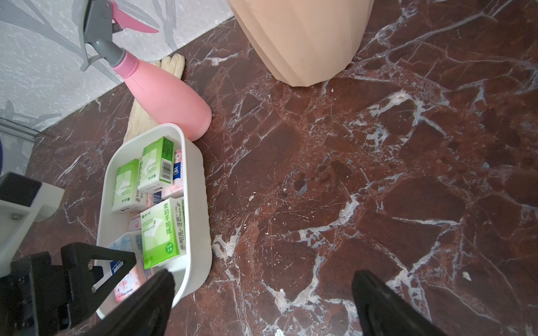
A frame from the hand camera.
Still short of the pink spray bottle at pixel (166, 99) after the jaws advance 60 cm straight ahead?
(A) No
(B) Yes
Answer:
A
From the hand camera, give the pink spray bottle at pixel (166, 99)'s vertical offset from the gripper centerline.
(A) up 4.9 cm
(B) down 4.9 cm
Answer:
A
Is the pink spray bottle at pixel (166, 99) left or right of the gripper, and by how much?
(A) left 14.9 cm
(B) right 14.9 cm
Answer:
A
